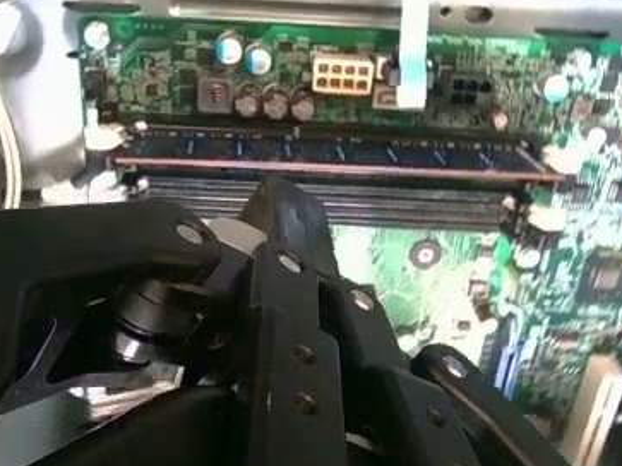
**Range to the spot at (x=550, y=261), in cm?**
approx. 26.3 cm

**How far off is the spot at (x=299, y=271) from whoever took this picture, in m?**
approx. 0.122 m

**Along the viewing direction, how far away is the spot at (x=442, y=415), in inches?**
approx. 3.7 in

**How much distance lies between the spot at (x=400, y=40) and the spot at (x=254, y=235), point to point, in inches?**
approx. 4.0 in

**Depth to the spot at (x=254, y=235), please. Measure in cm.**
approx. 13.3 cm

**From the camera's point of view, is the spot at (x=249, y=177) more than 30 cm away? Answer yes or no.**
no

